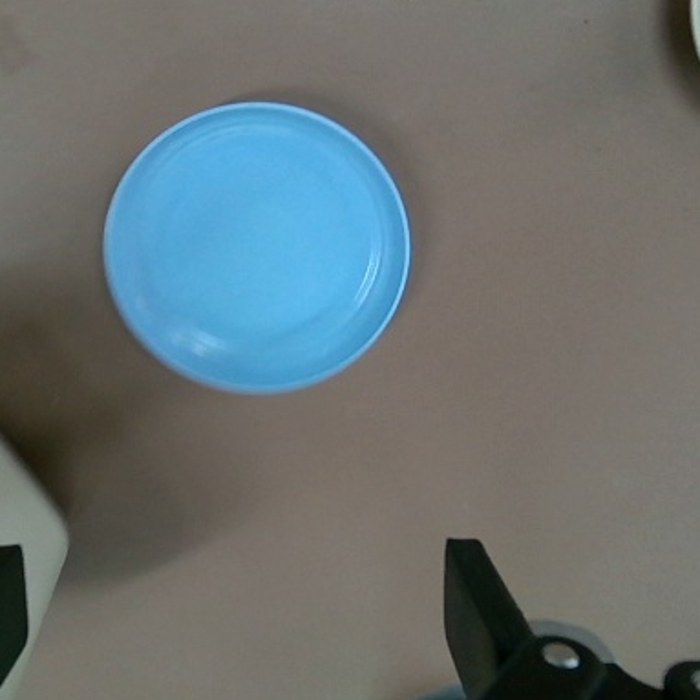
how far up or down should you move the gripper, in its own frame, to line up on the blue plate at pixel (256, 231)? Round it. You need 7 cm up.
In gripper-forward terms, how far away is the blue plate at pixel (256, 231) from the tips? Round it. Approximately 32 cm.
